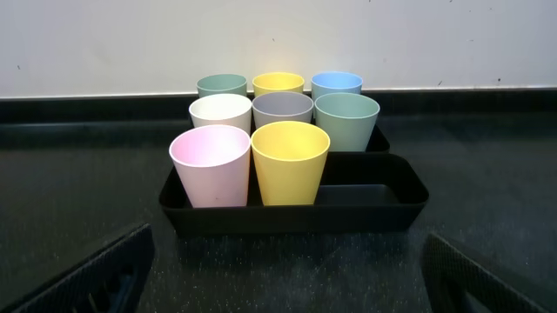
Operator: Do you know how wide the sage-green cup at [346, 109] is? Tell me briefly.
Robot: The width of the sage-green cup at [346, 109] is 67 mm.
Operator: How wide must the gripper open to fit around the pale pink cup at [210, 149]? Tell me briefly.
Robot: Width-wise, the pale pink cup at [210, 149] comes in at 67 mm.
